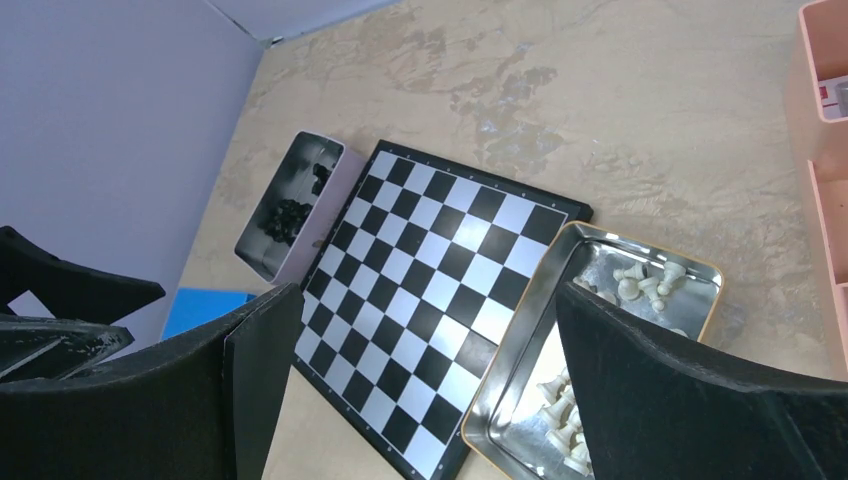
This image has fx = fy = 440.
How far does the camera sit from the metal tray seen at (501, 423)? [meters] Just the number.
0.354
